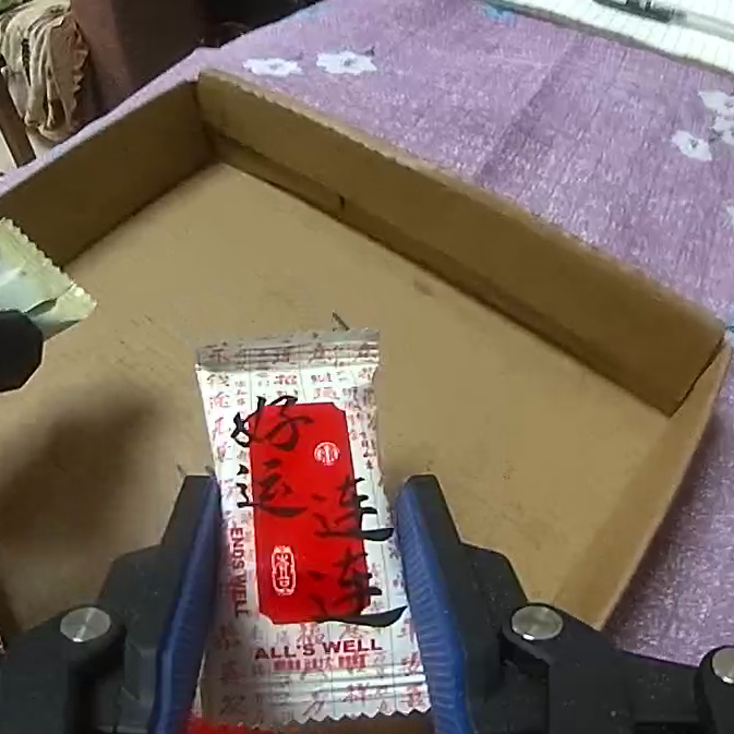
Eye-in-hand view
Verify: width of the red label at (312, 573) > 9.4 millimeters?
Options: Yes | No
Yes
What distance separates the pen at (639, 5) from the camera?
Options: 3255 millimeters | 319 millimeters | 692 millimeters | 1501 millimeters
319 millimeters
Which has the lower depth value, the red label at (312, 573) or the box at (548, 380)?
Options: the box | the red label
the red label
